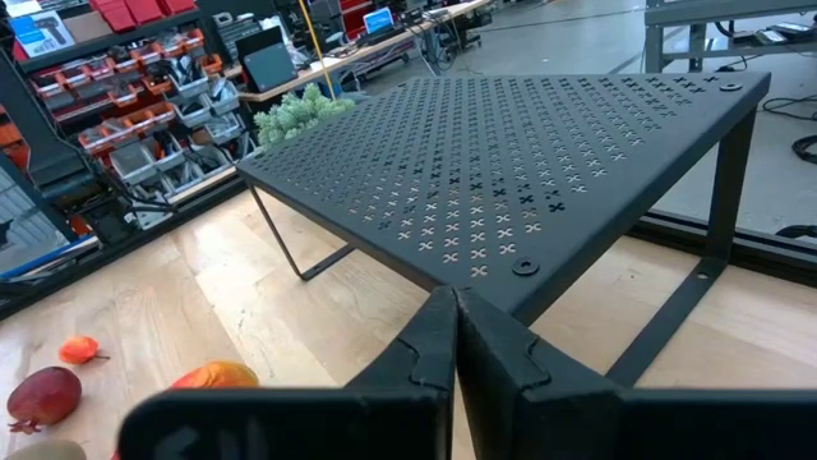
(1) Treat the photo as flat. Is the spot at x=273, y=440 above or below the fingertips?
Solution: Below
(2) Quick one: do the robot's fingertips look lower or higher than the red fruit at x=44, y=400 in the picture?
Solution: Higher
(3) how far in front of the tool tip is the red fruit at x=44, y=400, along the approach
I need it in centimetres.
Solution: 17.8 cm
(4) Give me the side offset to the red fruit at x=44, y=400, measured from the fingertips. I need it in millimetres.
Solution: Left 324 mm
